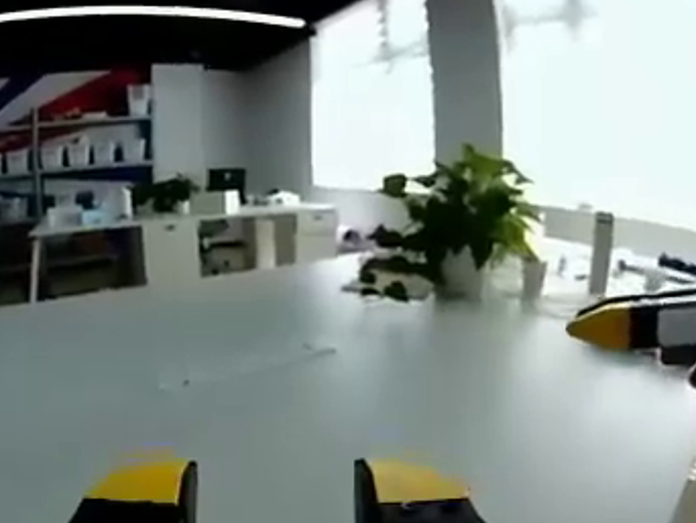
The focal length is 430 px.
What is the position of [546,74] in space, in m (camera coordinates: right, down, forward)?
(1.379, -1.229, 2.476)

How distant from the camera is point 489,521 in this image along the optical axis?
338 mm

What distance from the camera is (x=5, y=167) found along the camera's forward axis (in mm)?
4308

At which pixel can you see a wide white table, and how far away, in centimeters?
(241,387), 58.9 centimeters

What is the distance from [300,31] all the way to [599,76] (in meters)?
3.868

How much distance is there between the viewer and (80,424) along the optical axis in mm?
444

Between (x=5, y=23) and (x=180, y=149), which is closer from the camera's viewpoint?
(x=5, y=23)

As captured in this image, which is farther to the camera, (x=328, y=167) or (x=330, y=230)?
(x=328, y=167)

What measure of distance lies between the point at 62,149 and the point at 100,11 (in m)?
2.201

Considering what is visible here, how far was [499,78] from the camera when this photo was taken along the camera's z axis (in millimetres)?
2741

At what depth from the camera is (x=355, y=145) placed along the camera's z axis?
431.2 centimetres

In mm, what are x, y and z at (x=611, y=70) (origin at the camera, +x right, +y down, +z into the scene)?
(1676, -1145, 2090)

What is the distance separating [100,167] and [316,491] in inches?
233.56

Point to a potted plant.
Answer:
(465, 224)

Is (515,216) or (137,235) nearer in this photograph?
(515,216)

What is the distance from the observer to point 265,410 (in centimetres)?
53.4

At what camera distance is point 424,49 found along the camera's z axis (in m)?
3.392

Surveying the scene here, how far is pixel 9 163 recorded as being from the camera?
169.57 inches

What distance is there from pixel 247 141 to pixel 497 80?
4430mm
